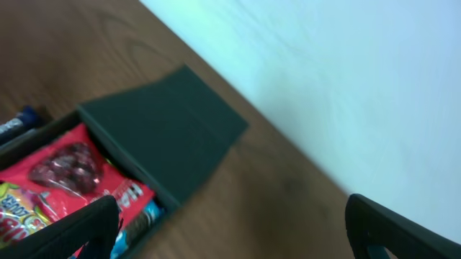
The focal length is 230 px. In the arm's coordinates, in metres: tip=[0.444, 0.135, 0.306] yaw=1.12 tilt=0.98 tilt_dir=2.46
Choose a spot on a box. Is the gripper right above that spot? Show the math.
Box: pixel (166, 128)
Where the gripper would land: (161, 245)
Offset right in the image ≈ -0.022 m (measured in the arm's xy plane; from this camera angle, the point appears right of the landing spot)
Offset up in the image ≈ 0.176 m
Image right, in the arm's axes = (cos(yaw), sin(yaw)) = (cos(1.12), sin(1.12)) = (0.436, 0.900)
Image up, in the arm's axes = (-sin(yaw), cos(yaw)) = (-0.900, 0.436)
Move = offset right * image right + offset up * image up = -0.022 * (0.436, 0.900) + 0.176 * (-0.900, 0.436) = (-0.168, 0.057) m
Goal = tip + move = (0.444, 0.135) + (-0.168, 0.057) = (0.276, 0.192) m
Distance to move = sqrt((-0.168)^2 + 0.057^2) = 0.177 m
Lined up (within 0.02 m)? 0.177 >= 0.02, so no
